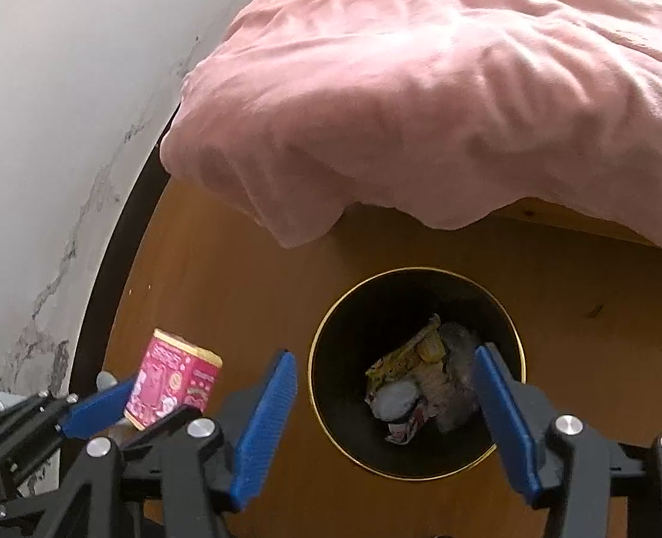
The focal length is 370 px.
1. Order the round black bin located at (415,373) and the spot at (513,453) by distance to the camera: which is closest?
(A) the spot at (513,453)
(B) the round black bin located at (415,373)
A
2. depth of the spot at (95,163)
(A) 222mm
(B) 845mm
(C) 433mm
B
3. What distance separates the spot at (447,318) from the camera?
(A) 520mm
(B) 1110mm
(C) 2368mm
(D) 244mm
A
